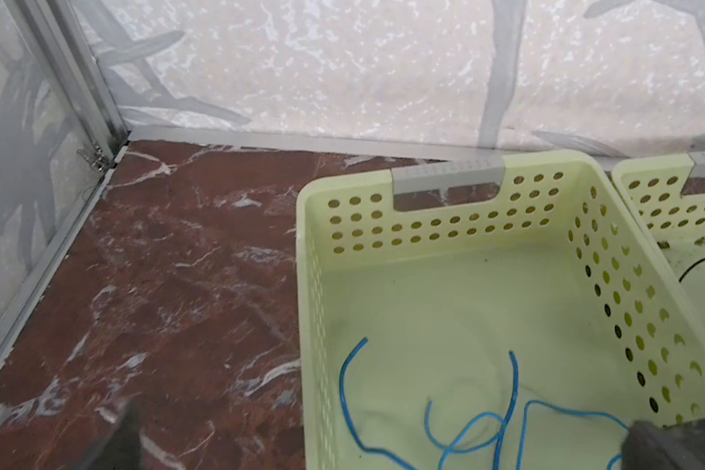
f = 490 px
the green basket located at <537, 273> horizontal side vs hand	right
estimated depth of the green basket located at <537, 273>	37.2 centimetres
